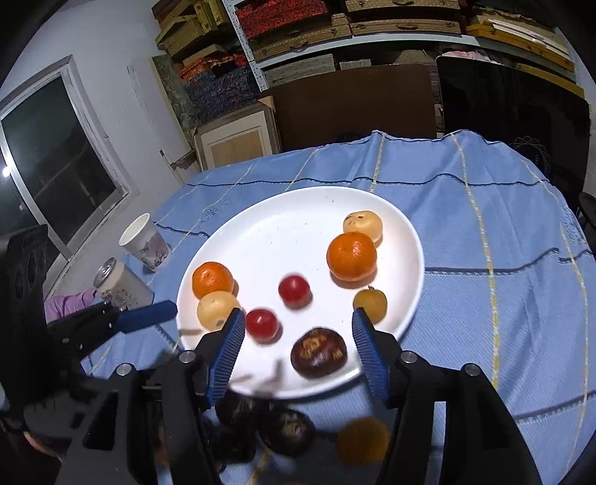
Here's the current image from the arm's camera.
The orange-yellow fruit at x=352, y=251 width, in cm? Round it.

Approx. 4 cm.

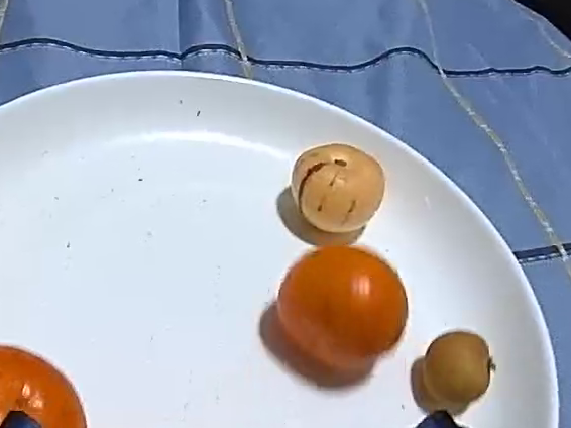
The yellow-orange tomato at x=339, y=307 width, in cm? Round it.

Approx. 4 cm.

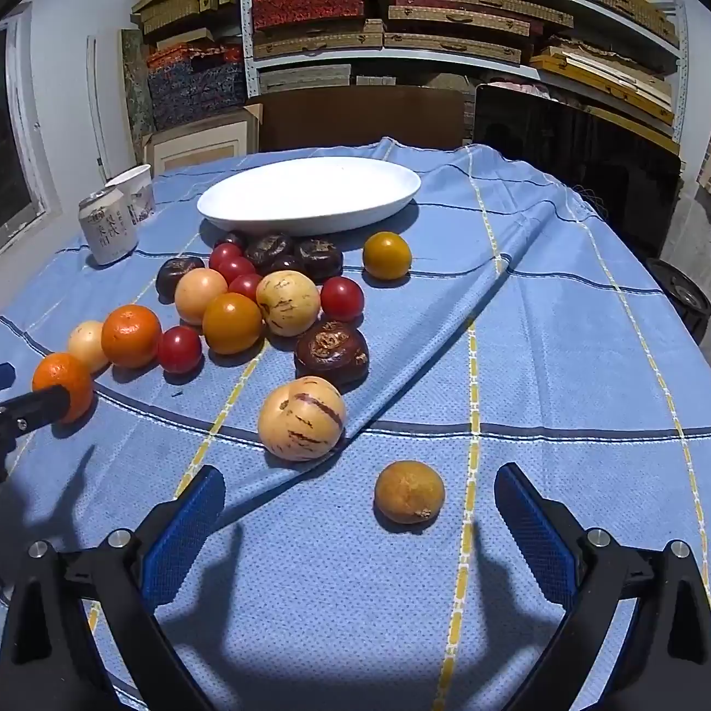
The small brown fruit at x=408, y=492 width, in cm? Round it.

Approx. 3 cm.

